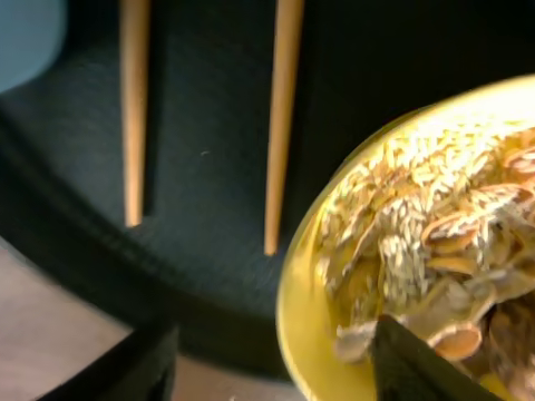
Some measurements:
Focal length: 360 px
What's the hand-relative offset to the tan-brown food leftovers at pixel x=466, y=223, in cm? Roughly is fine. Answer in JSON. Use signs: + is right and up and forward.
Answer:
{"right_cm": 6, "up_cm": 2, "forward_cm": 3}
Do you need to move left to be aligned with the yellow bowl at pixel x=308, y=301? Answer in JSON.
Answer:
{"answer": false}
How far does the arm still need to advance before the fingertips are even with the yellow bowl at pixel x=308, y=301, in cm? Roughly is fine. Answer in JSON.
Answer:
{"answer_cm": 2}
